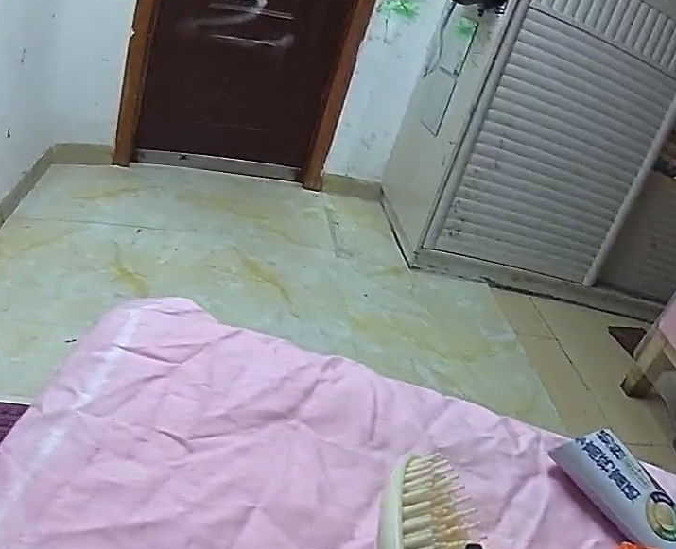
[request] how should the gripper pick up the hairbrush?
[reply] grip it by a solid part and keep clear of the bristles so they don't bend.
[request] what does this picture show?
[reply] a room with a dark brown door, a white slatted cabinet and a marbled floor, with a wrinkled pink cloth in front holding a brush and a tube.
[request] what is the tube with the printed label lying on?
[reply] the pink cloth
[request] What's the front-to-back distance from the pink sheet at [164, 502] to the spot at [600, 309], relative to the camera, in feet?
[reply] 6.8
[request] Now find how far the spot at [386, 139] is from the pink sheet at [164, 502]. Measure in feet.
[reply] 7.9
